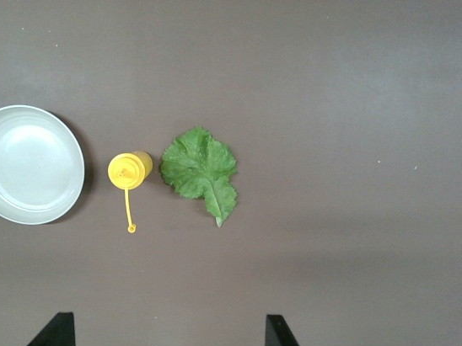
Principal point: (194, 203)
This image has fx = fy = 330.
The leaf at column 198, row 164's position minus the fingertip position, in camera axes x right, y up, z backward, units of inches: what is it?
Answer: (0.7, 4.9, -15.1)
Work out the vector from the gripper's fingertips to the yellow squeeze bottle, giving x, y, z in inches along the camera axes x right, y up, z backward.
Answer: (-2.8, 4.1, -9.7)
